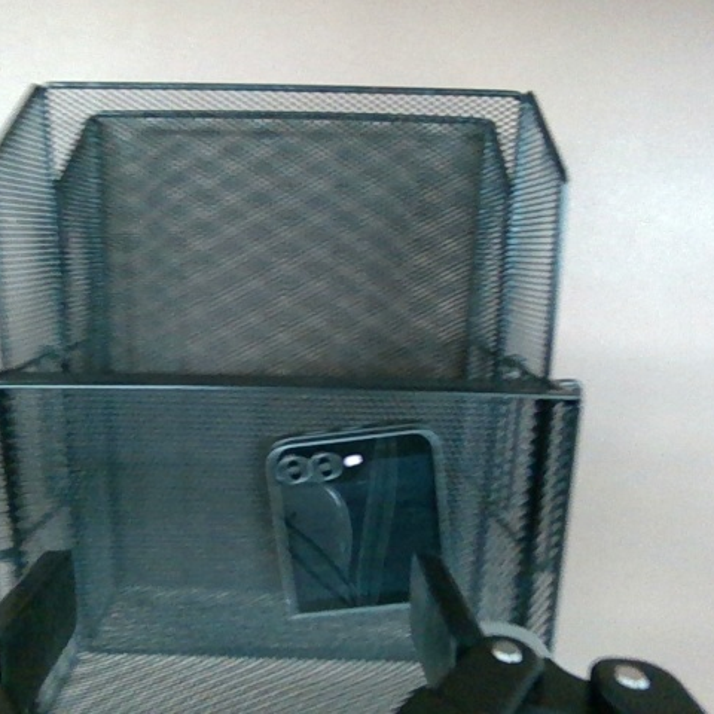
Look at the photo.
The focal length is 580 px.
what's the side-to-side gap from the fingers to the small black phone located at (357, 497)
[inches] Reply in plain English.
The side-to-side move that centers the gripper on the small black phone located at (357, 497) is 1.7 in to the right.

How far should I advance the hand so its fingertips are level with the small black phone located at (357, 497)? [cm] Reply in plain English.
The axial distance from the jaws to the small black phone located at (357, 497) is 8.4 cm.

